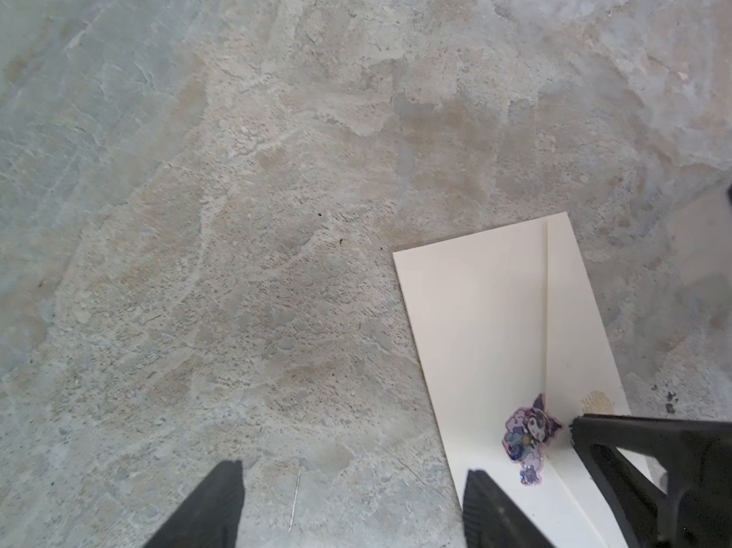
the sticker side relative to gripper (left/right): Right.
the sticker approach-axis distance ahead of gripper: 6.8 cm.
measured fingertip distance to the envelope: 12.1 cm.
